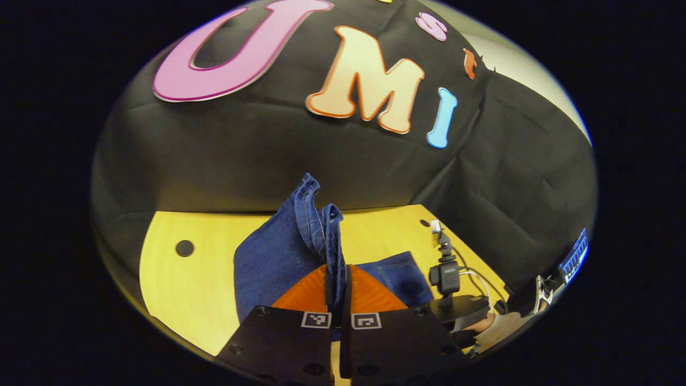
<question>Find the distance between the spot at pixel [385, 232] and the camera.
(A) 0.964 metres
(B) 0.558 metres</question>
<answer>B</answer>
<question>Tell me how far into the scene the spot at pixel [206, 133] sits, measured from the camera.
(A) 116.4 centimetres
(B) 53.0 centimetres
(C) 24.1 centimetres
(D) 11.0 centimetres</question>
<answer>C</answer>
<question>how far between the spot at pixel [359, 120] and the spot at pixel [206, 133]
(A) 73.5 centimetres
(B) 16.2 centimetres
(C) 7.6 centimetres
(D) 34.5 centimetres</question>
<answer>D</answer>
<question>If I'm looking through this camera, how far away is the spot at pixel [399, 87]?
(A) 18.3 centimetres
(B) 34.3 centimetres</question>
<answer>B</answer>
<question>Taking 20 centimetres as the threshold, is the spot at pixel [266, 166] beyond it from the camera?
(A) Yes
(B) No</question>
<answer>A</answer>
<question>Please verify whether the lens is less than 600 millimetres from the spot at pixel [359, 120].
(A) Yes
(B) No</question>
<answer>A</answer>
